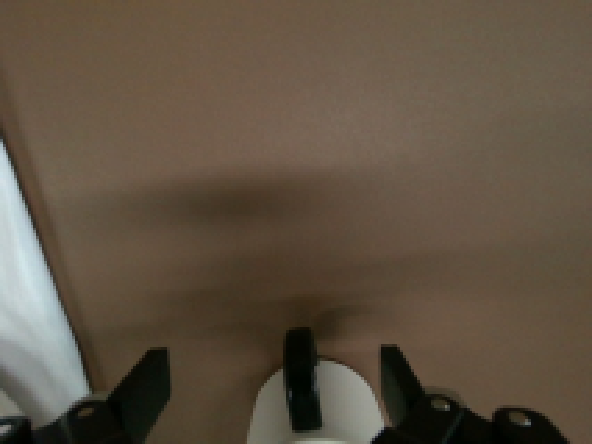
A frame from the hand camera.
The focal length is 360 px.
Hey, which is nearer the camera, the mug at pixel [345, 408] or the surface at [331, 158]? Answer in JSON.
{"answer": "mug at pixel [345, 408]"}
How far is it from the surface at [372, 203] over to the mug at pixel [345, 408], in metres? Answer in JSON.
{"answer_m": 0.125}
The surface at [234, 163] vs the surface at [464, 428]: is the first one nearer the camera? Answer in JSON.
{"answer": false}
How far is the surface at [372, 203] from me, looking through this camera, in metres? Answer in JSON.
{"answer_m": 0.236}
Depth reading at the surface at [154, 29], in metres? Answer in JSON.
{"answer_m": 0.221}
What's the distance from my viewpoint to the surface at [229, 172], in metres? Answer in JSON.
{"answer_m": 0.234}
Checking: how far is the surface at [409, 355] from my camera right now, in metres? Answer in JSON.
{"answer_m": 0.252}
